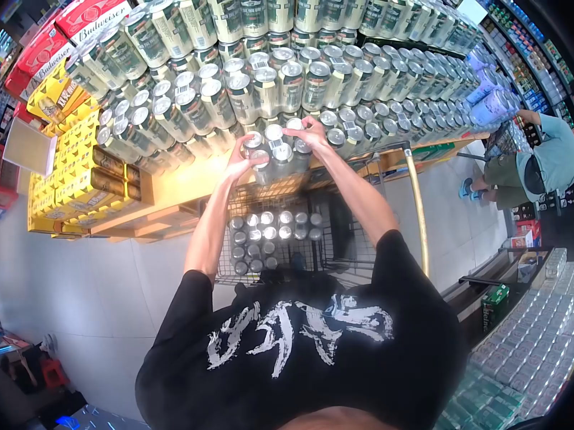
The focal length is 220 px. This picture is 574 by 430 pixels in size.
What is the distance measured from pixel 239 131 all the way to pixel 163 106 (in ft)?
0.871

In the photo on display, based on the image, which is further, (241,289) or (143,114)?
(241,289)

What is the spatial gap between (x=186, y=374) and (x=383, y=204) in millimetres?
443

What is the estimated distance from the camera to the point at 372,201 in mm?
431

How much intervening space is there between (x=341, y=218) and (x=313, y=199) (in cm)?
28.2

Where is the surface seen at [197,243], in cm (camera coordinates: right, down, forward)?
(-18.4, 5.9, 42.5)

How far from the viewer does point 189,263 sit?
40.6 cm

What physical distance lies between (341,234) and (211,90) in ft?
2.263

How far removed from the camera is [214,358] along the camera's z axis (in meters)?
0.230

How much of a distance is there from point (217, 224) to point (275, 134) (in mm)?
306

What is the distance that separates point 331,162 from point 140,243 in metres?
1.430

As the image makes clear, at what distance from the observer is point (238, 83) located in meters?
0.440

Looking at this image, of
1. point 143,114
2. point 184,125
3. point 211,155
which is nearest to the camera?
point 143,114

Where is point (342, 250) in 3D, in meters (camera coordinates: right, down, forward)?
(0.226, 0.144, 0.868)

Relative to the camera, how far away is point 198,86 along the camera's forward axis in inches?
17.97

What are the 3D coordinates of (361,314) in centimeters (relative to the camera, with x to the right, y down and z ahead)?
(13.0, 17.0, 33.8)

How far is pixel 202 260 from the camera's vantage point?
0.416 m

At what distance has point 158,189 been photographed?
2.354ft

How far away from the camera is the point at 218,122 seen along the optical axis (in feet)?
1.817

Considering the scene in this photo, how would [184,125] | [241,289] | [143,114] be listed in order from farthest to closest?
[241,289] → [184,125] → [143,114]

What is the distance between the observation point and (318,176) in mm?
926

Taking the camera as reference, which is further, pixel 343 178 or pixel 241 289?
pixel 241 289
